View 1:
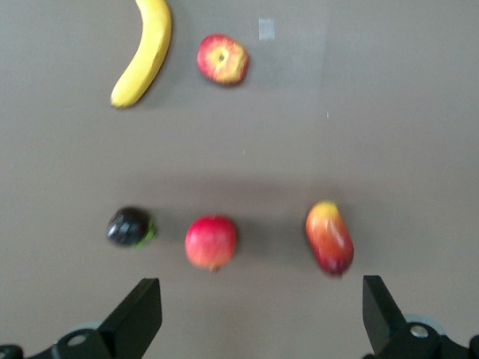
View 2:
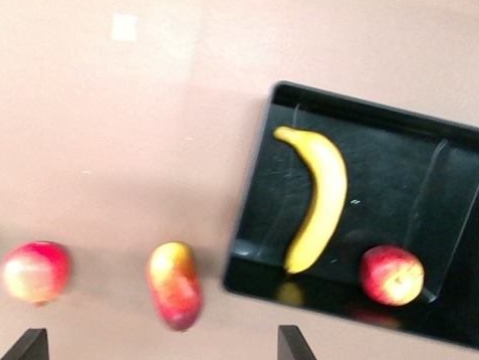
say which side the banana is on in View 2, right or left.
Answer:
right
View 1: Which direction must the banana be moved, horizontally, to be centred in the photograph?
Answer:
right
